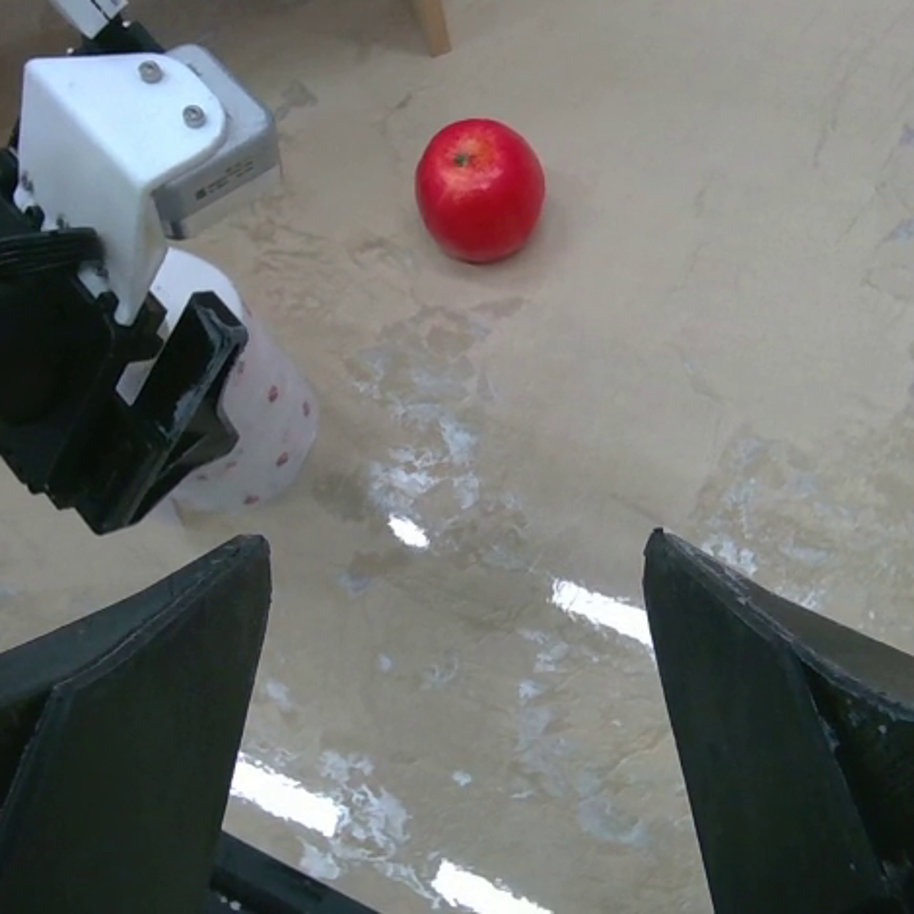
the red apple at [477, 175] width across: 7.3 centimeters
